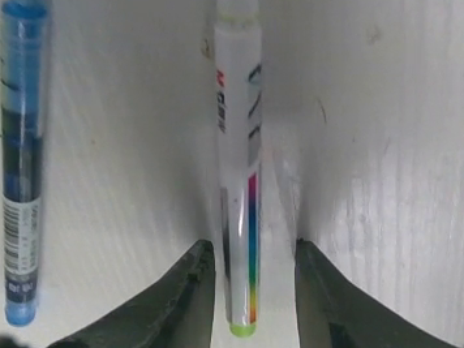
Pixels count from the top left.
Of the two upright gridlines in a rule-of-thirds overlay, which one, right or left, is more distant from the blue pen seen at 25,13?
right
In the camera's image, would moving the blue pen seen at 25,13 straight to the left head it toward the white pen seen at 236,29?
no
